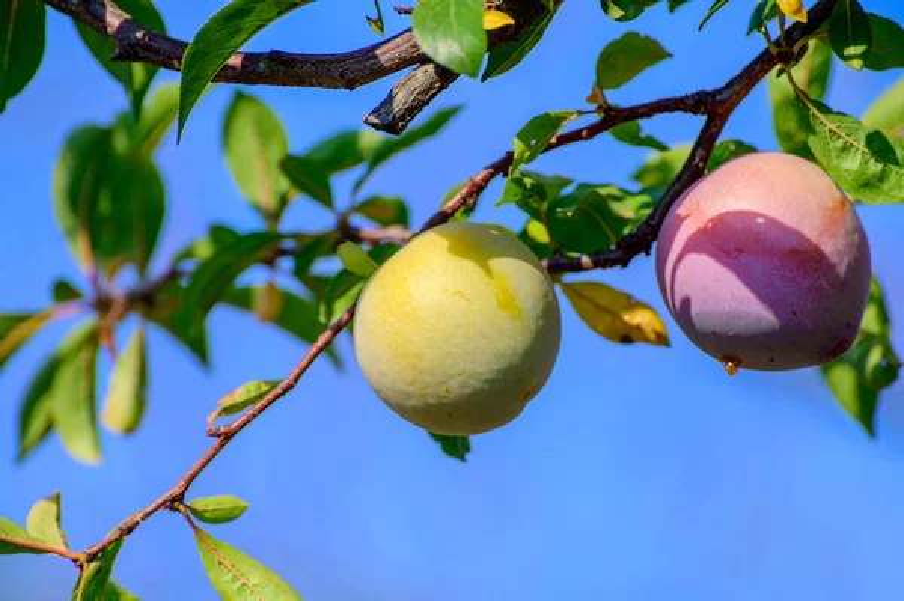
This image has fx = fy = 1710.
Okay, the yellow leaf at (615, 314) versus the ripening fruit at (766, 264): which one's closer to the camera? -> the ripening fruit
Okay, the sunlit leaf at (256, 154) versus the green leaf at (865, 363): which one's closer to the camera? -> the green leaf
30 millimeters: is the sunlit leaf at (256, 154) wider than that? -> no
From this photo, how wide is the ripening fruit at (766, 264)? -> roughly 4.1 centimeters
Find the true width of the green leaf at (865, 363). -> roughly 1.9 centimeters
